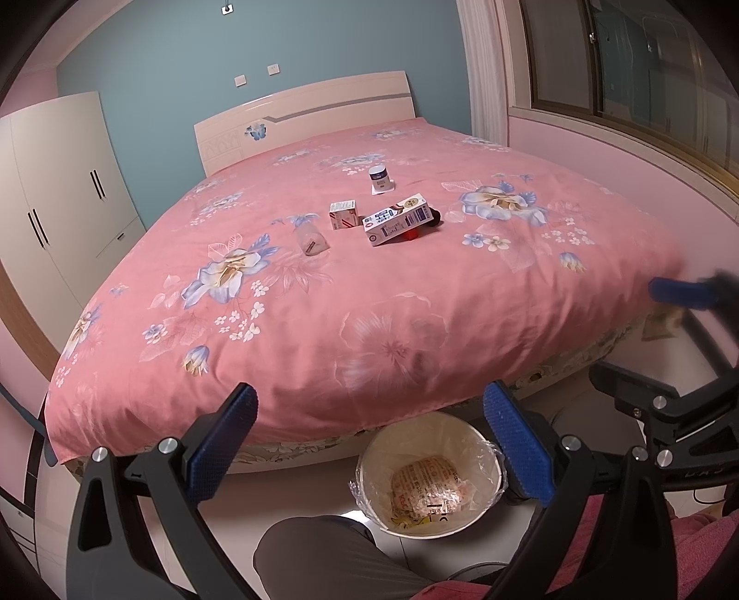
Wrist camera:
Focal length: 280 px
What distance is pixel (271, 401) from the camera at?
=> 33.5cm
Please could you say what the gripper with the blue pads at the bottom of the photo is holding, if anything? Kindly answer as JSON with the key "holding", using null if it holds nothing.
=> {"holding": null}
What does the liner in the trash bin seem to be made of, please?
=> It seems to be made of thin, clear plastic.
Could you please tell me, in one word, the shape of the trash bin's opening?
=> Round
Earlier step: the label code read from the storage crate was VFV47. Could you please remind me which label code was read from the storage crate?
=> It was VFV47.
